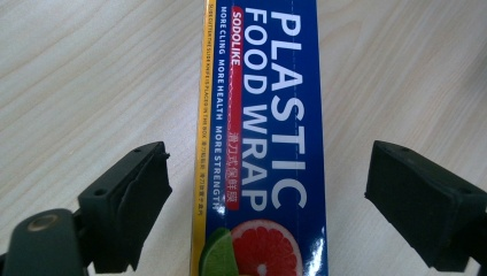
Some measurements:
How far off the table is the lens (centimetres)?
It's 14.9 cm up.
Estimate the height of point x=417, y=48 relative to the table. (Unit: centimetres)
Its height is 0.0 cm.
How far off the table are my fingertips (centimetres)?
The tips are 3.8 cm up.
